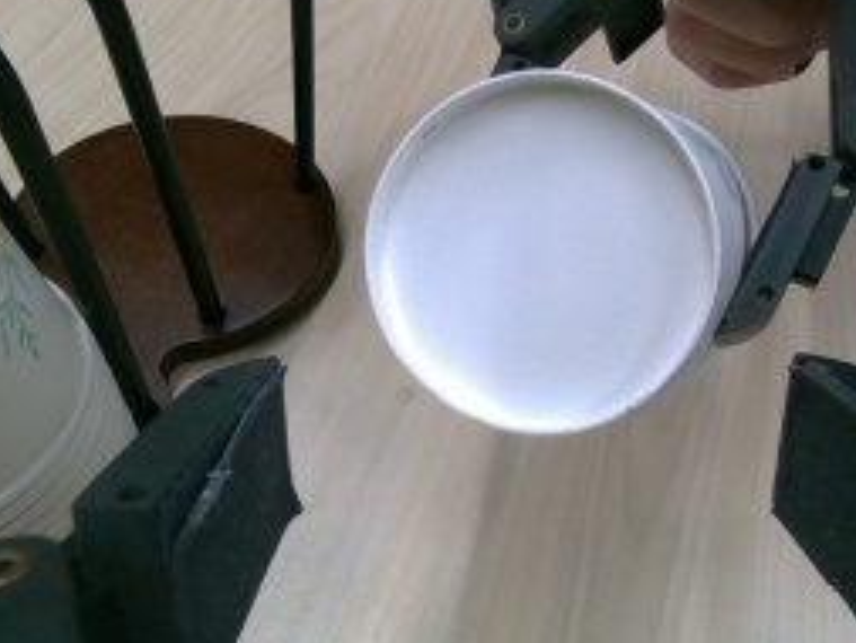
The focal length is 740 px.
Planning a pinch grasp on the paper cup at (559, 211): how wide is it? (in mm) 54
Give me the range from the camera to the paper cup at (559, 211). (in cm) 10.8
